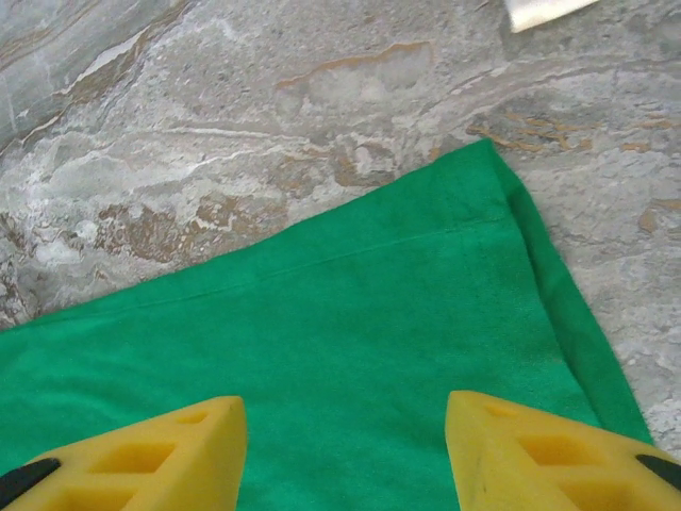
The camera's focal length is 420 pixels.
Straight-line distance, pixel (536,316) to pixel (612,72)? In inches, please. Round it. 3
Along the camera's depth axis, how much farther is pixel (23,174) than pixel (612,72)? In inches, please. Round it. 5
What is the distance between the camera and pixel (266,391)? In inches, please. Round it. 7
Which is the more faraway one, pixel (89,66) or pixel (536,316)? pixel (89,66)
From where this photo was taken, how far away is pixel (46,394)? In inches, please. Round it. 10
